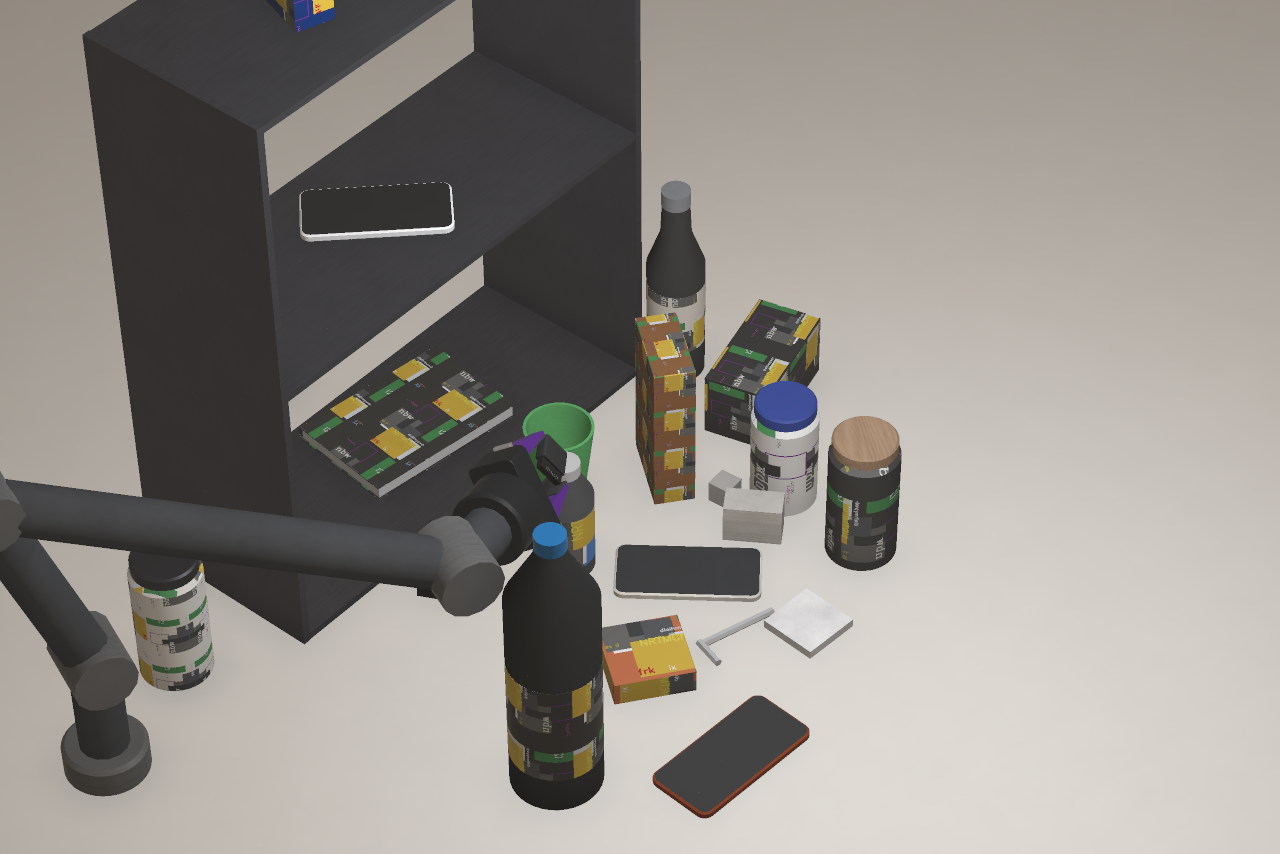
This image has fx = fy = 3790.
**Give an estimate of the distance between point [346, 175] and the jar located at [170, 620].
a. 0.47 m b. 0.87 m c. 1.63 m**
a

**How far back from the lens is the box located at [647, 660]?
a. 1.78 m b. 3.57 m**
b

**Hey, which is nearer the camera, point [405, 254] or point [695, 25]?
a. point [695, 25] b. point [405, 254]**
b

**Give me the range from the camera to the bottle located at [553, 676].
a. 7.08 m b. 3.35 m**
b

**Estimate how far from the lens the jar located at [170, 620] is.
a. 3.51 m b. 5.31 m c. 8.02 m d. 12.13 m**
a

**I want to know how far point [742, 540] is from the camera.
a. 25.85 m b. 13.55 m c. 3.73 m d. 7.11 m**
c

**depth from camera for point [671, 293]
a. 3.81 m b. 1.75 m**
a

